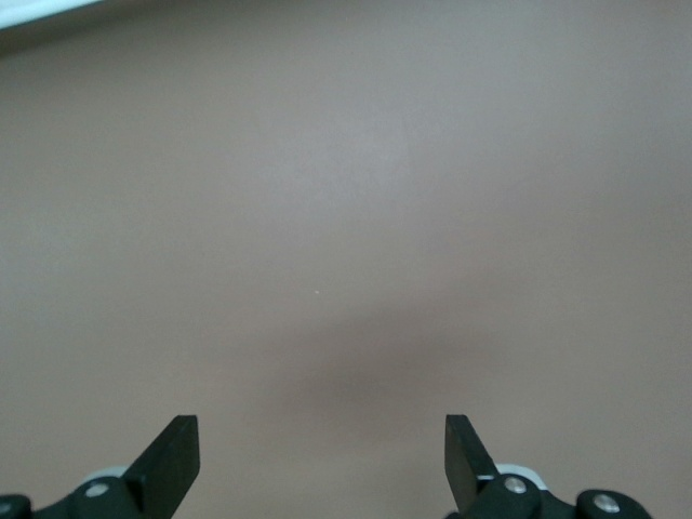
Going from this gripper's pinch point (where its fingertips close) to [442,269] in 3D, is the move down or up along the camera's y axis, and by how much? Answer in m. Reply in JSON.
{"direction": "up", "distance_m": 0.054}

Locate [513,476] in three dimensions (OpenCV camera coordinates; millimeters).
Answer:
(46, 59, 116)

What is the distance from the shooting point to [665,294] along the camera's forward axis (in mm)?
583

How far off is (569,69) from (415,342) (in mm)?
427

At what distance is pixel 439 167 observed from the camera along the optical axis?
57.8 centimetres

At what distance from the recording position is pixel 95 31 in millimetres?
578

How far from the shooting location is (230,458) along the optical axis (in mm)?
627

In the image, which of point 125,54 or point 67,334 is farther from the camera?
point 67,334

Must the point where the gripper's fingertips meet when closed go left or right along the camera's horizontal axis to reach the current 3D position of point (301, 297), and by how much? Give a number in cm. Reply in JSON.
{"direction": "left", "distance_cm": 5.9}

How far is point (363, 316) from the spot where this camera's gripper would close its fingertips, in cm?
43.7

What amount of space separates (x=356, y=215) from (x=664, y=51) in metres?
0.465

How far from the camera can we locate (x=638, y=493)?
23.96 inches

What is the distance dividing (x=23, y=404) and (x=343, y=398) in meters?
0.486

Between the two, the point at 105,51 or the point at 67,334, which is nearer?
the point at 105,51

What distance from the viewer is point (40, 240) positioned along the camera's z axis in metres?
0.607

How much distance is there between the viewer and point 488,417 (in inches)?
23.91

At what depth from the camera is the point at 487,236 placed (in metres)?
0.585

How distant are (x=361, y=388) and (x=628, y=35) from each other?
1.985 ft

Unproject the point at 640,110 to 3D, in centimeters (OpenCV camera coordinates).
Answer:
(39.4, -20.8, 56.2)

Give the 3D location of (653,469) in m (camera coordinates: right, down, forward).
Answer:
(0.443, 0.300, 0.606)

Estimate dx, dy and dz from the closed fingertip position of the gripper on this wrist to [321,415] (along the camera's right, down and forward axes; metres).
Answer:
(-0.030, 0.161, 0.452)

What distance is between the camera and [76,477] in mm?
638

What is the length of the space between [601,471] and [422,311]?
0.357 metres

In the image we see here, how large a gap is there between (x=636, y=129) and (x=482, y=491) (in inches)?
24.64
